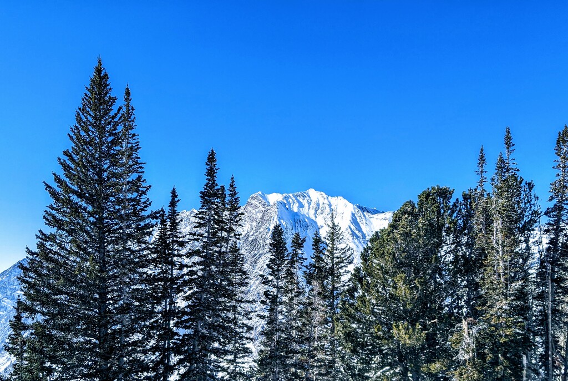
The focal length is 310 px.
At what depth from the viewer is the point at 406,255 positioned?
72.8 ft

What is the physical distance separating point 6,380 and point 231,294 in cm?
1329

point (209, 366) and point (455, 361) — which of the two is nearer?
point (455, 361)

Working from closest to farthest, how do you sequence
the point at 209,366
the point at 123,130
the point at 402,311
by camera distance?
the point at 123,130, the point at 402,311, the point at 209,366

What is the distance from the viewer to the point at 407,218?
891 inches

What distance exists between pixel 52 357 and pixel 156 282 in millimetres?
7983

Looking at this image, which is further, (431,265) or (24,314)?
(431,265)

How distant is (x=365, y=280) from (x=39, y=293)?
21376 mm

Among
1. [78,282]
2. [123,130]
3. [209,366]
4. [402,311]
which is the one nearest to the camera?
[78,282]

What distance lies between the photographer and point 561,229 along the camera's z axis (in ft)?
77.6

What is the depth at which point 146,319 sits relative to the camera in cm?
1912

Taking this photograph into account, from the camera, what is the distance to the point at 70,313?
44.5 ft

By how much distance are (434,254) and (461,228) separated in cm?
569

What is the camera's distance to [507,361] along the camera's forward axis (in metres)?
19.8

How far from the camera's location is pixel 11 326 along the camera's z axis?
2058 centimetres

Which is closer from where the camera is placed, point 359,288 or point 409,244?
point 409,244

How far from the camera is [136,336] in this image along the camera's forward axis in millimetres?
20188

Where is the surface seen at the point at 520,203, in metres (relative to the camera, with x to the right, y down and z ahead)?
(18.12, 0.98, 24.11)

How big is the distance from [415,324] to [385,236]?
6.35 meters

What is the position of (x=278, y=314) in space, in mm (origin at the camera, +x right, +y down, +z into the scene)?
(-557, 11838, 30062)

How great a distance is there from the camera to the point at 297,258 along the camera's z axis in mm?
33125

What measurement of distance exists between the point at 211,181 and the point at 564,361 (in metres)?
29.8

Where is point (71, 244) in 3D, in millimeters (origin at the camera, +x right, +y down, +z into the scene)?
(-9720, 2490, 14391)
